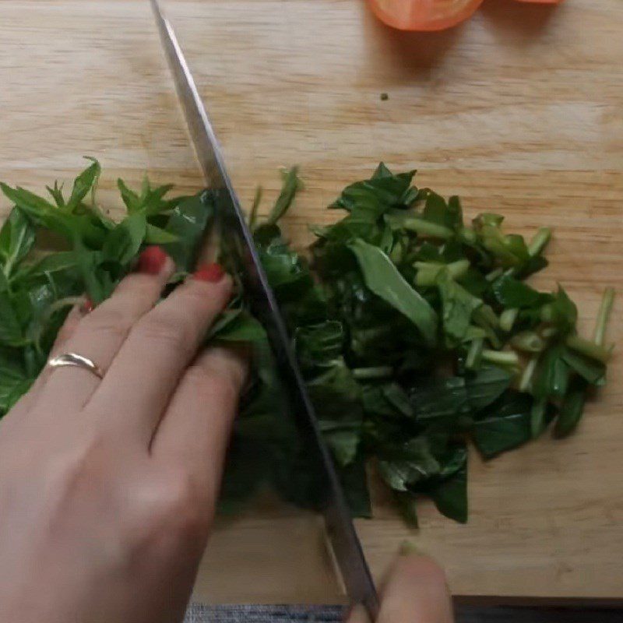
Does the chopped stem piece @ (603,315) or the gold ring @ (76,363) sit farther from the camera?
Answer:
chopped stem piece
Is the spot at pixel (603,415) more than 30 cm from where the picture was taken?
Answer:
Yep
Less than 60 cm between the lens and the whole green leaf @ (395,288)?
Answer:
Yep
how far away is the spot at pixel (50,519) from the camera in this shot
(Unit: centimetres) No need to be exact. Just the number.
Answer:
36
Find the real distance, not the image one, between the chopped stem piece @ (603,315) and the gold ring @ (76,363). (Unit: centimetres) No need to be exact. Just the number.
Answer:
21
